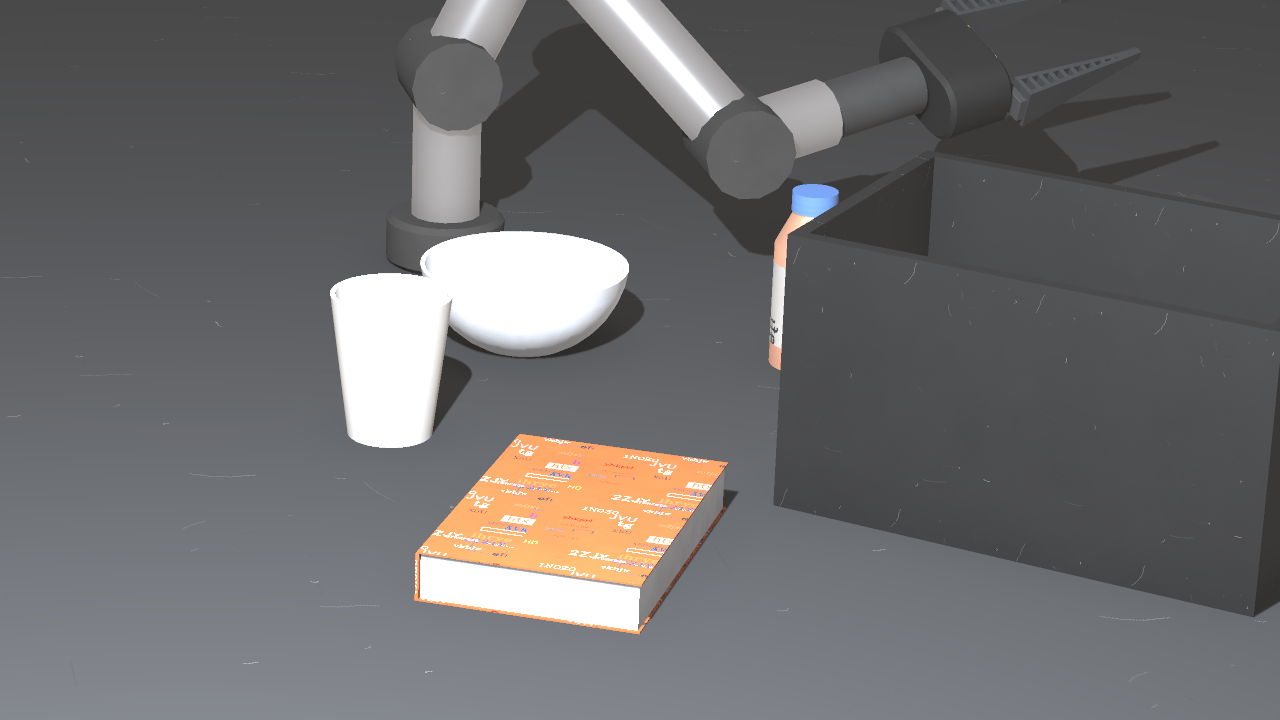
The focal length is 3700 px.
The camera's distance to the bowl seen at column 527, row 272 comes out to 2.50 m.
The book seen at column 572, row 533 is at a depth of 2.08 m.
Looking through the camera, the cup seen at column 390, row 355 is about 2.24 m away.
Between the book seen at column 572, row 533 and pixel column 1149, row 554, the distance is 0.33 m.
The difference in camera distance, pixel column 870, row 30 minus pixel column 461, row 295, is 0.84 m.
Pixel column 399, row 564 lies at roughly 2.10 m from the camera.
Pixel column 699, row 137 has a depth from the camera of 2.51 m.
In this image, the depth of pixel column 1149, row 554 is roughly 2.09 m.
